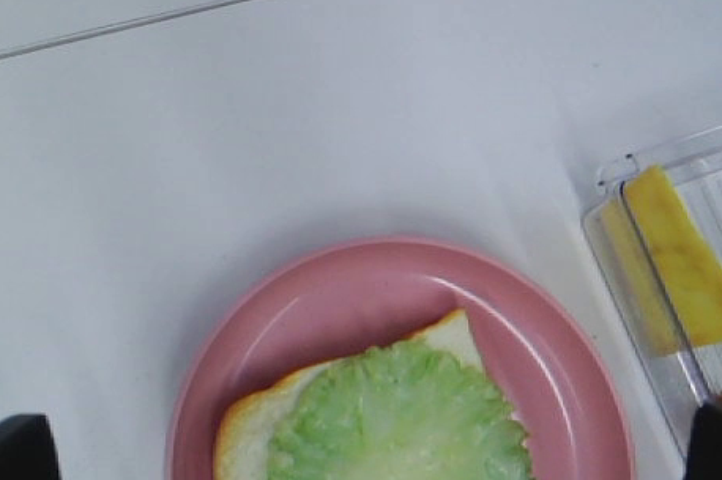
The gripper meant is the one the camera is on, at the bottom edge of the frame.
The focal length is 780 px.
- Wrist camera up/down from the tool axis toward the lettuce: down
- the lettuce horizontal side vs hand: right
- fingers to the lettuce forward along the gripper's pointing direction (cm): 18.2
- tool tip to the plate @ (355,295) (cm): 25.1
